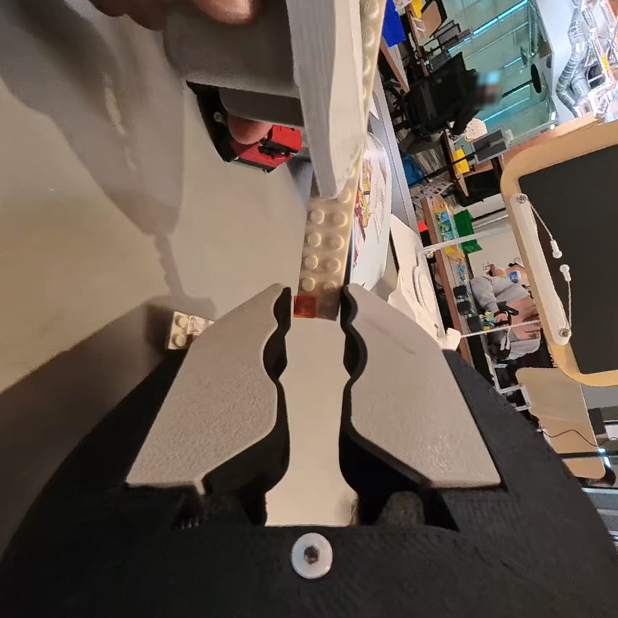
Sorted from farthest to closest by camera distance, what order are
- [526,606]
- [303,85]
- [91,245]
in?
1. [91,245]
2. [303,85]
3. [526,606]

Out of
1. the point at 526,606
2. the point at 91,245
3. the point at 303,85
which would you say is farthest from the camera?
the point at 91,245

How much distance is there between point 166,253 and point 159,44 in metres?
0.126

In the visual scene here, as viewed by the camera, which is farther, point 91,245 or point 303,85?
point 91,245

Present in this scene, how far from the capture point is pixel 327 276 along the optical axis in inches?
5.03

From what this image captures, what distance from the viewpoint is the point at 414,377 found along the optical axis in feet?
0.278

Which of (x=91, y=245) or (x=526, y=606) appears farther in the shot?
(x=91, y=245)

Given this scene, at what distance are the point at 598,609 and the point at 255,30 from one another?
14.4 cm

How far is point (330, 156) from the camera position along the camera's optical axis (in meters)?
0.107

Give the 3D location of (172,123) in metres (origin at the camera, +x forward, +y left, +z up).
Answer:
(0.192, 0.073, 0.099)

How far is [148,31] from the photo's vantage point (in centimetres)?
19.5

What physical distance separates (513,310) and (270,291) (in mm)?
2327

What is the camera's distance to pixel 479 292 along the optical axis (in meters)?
2.158

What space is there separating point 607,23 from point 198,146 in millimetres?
6935

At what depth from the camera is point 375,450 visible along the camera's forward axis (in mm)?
68

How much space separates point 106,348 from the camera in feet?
0.436

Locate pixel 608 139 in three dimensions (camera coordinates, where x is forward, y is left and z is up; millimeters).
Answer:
(466, -405, 229)

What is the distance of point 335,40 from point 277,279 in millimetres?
154

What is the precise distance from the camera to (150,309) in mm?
152

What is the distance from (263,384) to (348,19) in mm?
94

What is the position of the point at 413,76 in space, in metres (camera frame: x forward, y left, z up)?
(4.306, -1.286, 2.846)

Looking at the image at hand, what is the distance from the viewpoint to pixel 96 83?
0.159m
